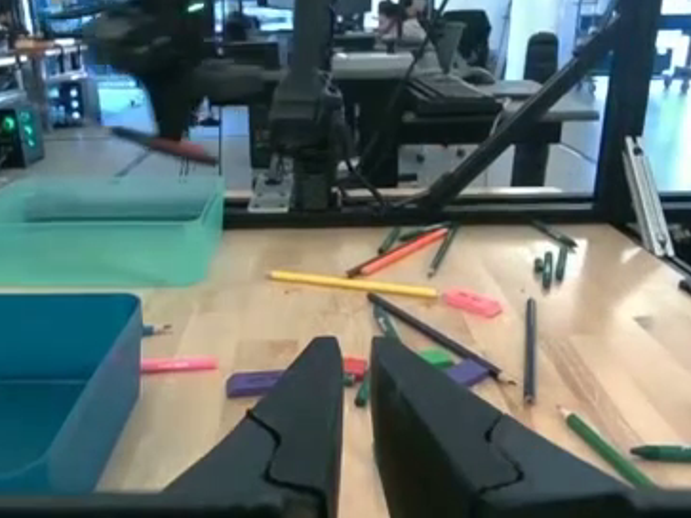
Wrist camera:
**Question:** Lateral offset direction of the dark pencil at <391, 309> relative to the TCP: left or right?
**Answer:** right

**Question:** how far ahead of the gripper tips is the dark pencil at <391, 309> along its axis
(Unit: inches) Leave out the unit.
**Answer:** 15.5

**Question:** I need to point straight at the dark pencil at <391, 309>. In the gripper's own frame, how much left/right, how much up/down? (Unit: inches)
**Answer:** right: 2.7 / down: 6.6

